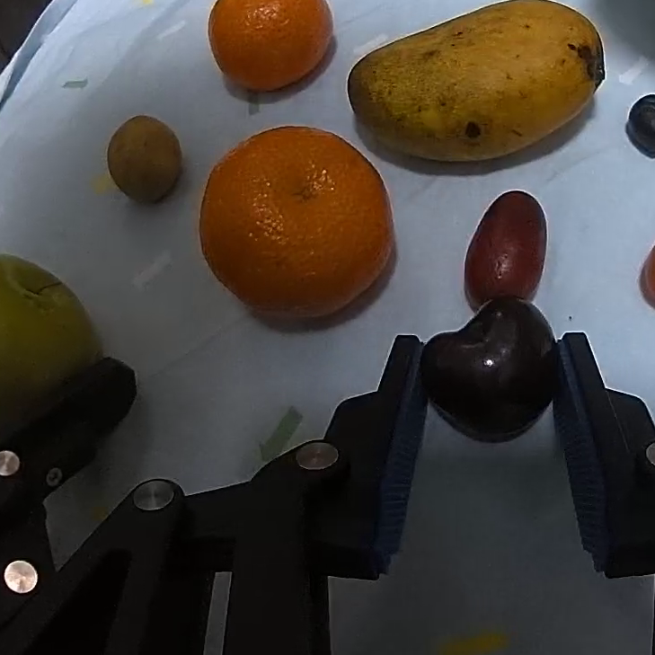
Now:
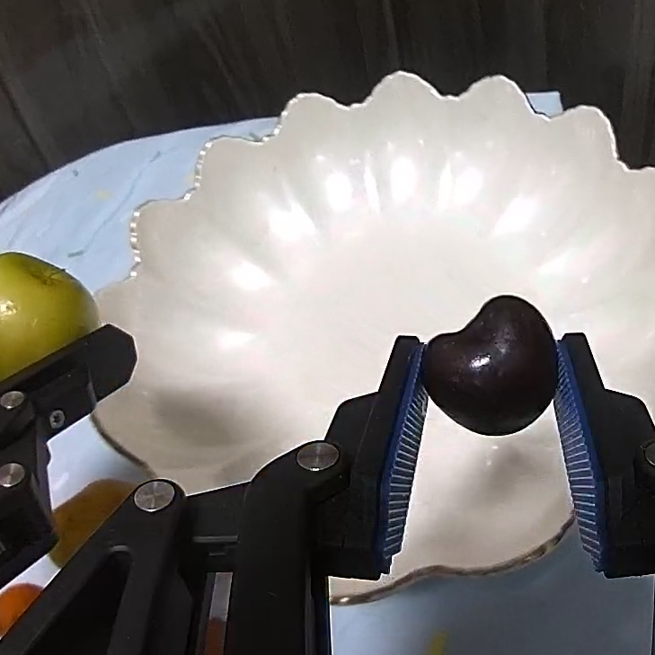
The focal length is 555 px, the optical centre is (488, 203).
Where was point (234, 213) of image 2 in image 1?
out of view
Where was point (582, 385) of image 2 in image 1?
on the gripper
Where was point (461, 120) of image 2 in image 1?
out of view
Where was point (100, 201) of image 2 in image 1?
out of view
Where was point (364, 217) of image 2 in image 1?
out of view
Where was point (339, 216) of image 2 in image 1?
out of view
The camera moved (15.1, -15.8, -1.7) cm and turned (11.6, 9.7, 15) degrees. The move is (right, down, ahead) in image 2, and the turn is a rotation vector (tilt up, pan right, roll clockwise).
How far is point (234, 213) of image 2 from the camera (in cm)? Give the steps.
Match in image 1: out of view, so can't triangulate
Depth by eye: about 30.3 cm
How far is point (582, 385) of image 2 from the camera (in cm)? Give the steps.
Match in image 1: it moves with the camera, so can't triangulate
Depth by eye: about 9.7 cm
